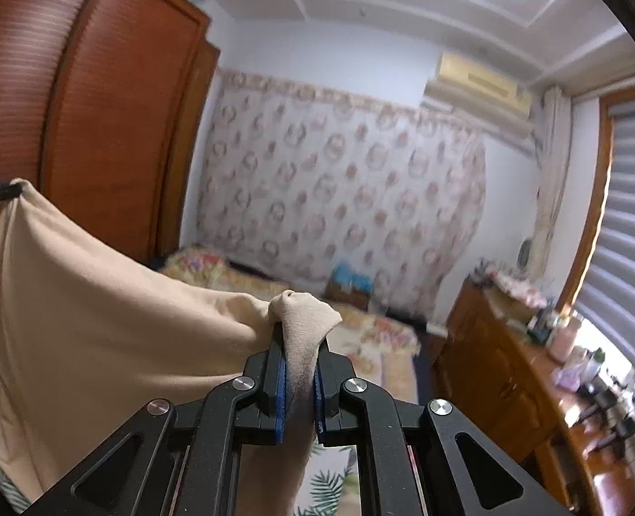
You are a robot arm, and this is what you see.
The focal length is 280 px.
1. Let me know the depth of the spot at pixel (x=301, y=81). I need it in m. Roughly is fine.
It's about 1.86 metres away.
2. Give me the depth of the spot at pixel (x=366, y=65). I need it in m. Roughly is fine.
1.74 metres or so.
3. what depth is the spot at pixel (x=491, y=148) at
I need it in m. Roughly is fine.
Looks like 1.71 metres.
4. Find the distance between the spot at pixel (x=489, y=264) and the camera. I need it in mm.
Approximately 1653 millimetres.
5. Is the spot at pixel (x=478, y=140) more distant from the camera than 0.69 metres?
Yep
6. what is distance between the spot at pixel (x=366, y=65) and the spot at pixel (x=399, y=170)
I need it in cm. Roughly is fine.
Roughly 88 centimetres.
